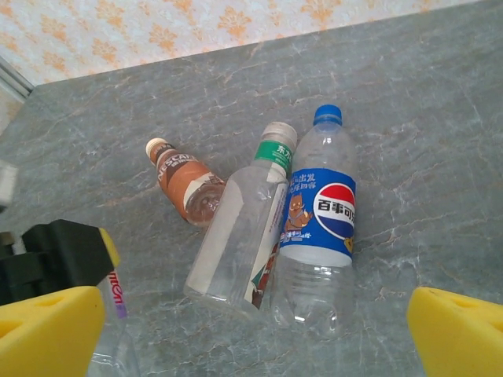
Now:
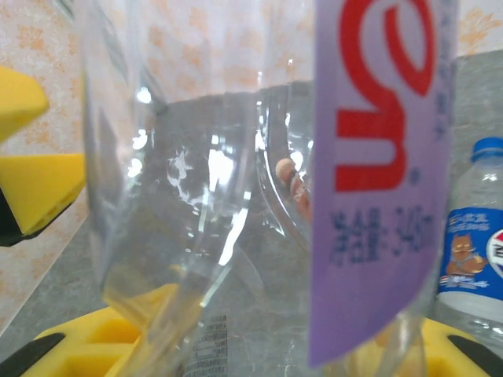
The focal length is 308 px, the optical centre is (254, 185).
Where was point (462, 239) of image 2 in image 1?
[296, 199]
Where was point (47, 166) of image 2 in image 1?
out of view
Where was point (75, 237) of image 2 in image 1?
out of view
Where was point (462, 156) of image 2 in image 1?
[312, 124]
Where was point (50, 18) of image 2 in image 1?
out of view
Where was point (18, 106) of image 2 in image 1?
out of view
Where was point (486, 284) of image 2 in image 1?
[309, 235]
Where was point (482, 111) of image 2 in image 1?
[329, 82]
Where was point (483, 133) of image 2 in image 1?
[329, 102]
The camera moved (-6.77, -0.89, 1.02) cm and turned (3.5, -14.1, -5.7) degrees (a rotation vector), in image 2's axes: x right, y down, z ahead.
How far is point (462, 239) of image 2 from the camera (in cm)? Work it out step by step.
Same point in image 1: (296, 199)
Lens distortion: small
Corrected for the turn = (296, 199) rotated by (-3.5, 14.1, 5.7) degrees = (375, 228)
Parallax in x = 375 - 462 = -87 px
Pixels from centre = 375 - 254 = 121 px
Depth = (focal length * move right - pixels from centre * move ahead) / parallax = (308 * (-6.77) - 121 * 1.02) / (-87) = (-2085.16 - 123.42) / (-87) = -2208.58 / (-87) = 25.4 cm
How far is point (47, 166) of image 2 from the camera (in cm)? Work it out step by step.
Same point in image 1: out of view, so can't triangulate
Depth: about 21.3 cm
